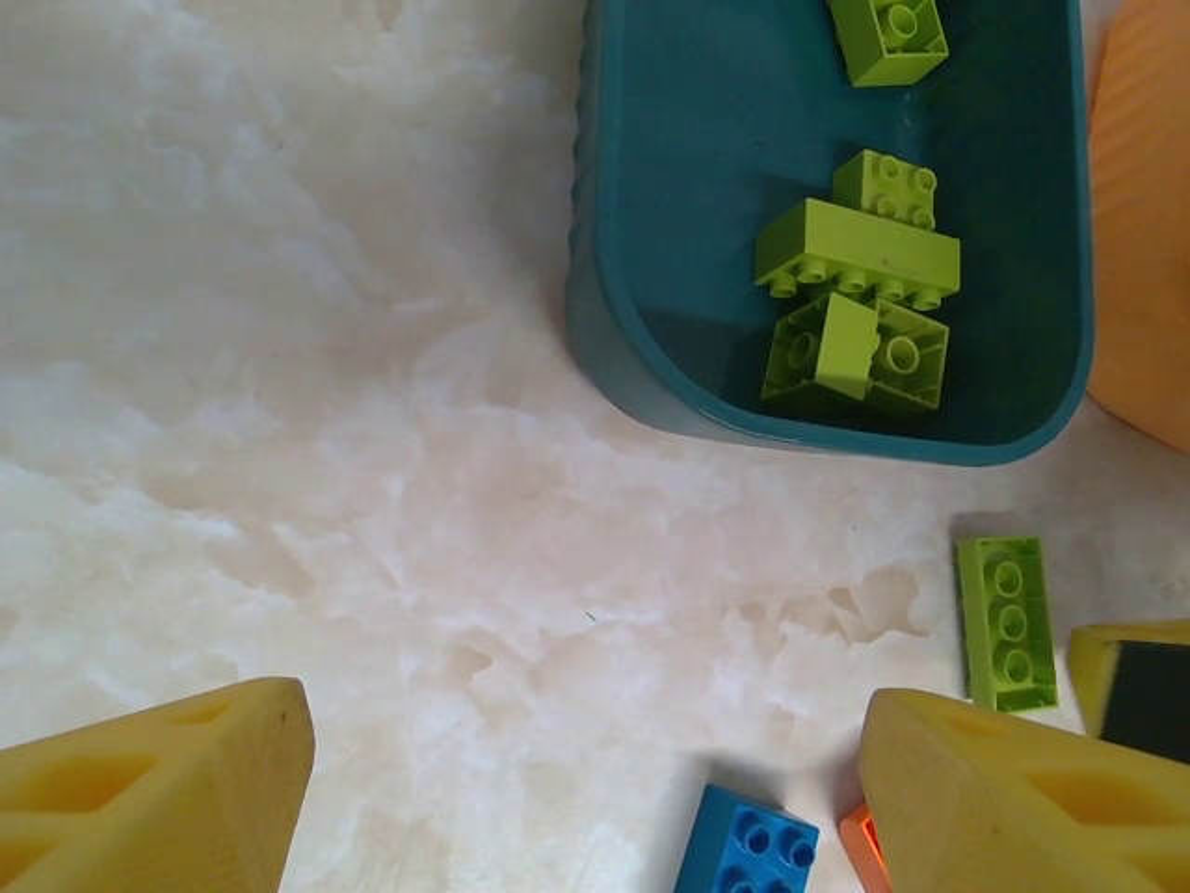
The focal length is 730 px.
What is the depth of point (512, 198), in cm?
23.9
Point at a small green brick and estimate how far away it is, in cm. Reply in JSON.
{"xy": [1001, 572], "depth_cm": 27.2}
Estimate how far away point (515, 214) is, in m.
0.24
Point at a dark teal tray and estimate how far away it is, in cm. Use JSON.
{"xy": [720, 112], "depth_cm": 26.7}
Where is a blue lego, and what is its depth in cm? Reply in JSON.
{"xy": [750, 847], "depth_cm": 21.5}
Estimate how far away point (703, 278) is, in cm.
25.5
